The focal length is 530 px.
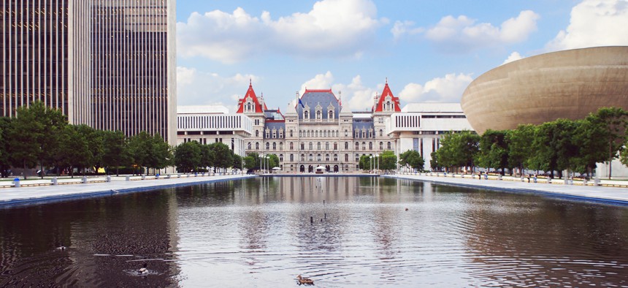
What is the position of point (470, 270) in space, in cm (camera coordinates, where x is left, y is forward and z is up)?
(-326, 1110, -264)

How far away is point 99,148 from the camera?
6606 cm

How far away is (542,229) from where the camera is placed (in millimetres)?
17391

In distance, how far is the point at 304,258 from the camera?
40.8 ft

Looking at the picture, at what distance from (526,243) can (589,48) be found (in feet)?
243

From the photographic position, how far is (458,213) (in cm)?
2336

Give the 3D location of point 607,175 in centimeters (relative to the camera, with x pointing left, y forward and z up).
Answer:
(-4134, 7525, -448)

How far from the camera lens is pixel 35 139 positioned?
55.2 m

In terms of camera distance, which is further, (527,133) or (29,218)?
(527,133)

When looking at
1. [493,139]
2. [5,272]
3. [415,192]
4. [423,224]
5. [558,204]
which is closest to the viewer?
[5,272]

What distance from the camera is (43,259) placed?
12367 mm

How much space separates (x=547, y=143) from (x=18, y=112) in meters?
58.2

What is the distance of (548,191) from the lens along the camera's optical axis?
37188 mm

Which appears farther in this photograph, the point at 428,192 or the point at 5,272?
the point at 428,192

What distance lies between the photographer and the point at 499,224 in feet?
62.1

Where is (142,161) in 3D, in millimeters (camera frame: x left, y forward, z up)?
(25518, 79188, -2655)

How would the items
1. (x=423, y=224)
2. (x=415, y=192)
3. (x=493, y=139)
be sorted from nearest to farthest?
(x=423, y=224) < (x=415, y=192) < (x=493, y=139)

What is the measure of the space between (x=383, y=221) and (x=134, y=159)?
65.2 meters

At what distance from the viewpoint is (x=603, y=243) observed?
14445 mm

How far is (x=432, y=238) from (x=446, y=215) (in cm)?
717

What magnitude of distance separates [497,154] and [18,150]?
58719mm

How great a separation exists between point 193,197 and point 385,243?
2269cm

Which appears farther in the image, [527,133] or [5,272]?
[527,133]
